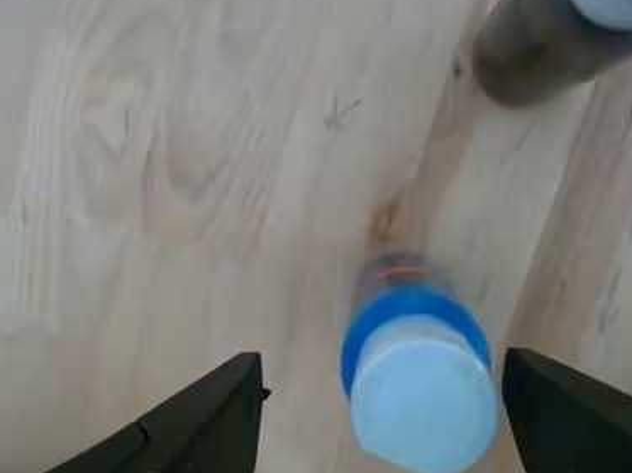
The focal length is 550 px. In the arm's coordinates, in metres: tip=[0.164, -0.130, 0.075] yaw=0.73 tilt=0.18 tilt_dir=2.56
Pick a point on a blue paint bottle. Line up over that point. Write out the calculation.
Blue paint bottle: pixel (417, 383)
Going straight down, the gripper lands at: (379, 367)
Error right in the image ≈ 0.006 m
Error up in the image ≈ 0.002 m
Image right, in the arm's axes = (cos(yaw), sin(yaw)) = (cos(0.73), sin(0.73)) = (0.745, 0.667)
Image up, in the arm's axes = (-sin(yaw), cos(yaw)) = (-0.667, 0.745)
Move = error right × image right + error up × image up = 0.006 × (0.745, 0.667) + 0.002 × (-0.667, 0.745) = (0.003, 0.005) m
Target = tip + move = (0.164, -0.130) + (0.003, 0.005) = (0.167, -0.125) m
Distance to move = √(0.003² + 0.005²) = 0.006 m
Lined up before the move (within 0.02 m)? 0.006 < 0.02, so yes
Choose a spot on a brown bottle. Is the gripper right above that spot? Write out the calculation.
Brown bottle: pixel (578, 29)
Going straight down, the gripper lands at: (379, 367)
Error right in the image ≈ 0.039 m
Error up in the image ≈ 0.064 m
Image right, in the arm's axes = (cos(yaw), sin(yaw)) = (cos(0.73), sin(0.73)) = (0.745, 0.667)
Image up, in the arm's axes = (-sin(yaw), cos(yaw)) = (-0.667, 0.745)
Move = error right × image right + error up × image up = 0.039 × (0.745, 0.667) + 0.064 × (-0.667, 0.745) = (-0.014, 0.074) m
Target = tip + move = (0.164, -0.130) + (-0.014, 0.074) = (0.150, -0.056) m
Distance to move = √((-0.014)² + 0.074²) = 0.075 m
Lined up (within 0.02 m)? 0.075 ≥ 0.02, so no
